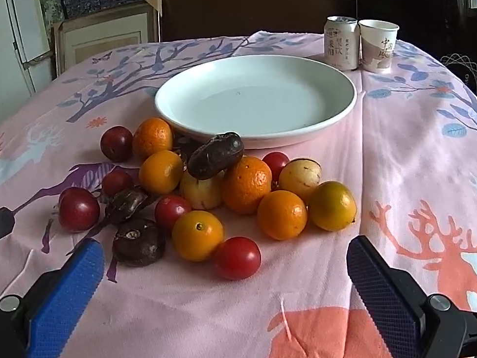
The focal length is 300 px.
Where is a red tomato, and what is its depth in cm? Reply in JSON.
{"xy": [237, 260], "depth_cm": 18.7}
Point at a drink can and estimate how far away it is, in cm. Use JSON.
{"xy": [341, 32], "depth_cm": 45.3}
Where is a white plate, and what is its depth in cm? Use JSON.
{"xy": [275, 100], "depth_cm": 40.5}
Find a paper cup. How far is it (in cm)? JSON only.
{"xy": [378, 36], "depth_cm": 42.8}
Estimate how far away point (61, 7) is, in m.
1.44
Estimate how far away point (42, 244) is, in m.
0.24
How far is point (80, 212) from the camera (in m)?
0.23
